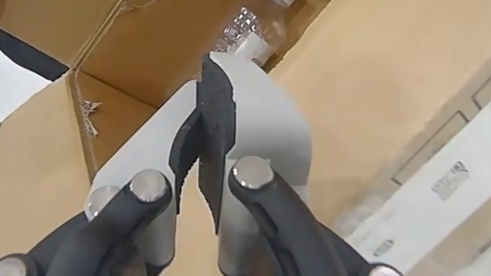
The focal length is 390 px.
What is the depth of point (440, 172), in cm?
14.8
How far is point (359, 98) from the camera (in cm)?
15.9
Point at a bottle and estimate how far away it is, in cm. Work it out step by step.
Position in the image: (254, 32)
Opposite edges: (239, 7), (285, 34)
Size in the image = √((285 - 239)² + (34 - 7)²) = 53 px
True size ≈ 5.9 cm
Distance from the camera = focal length · true size / size in the image = 390 · 5.9 / 53 = 43.4 cm
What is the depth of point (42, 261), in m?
0.074
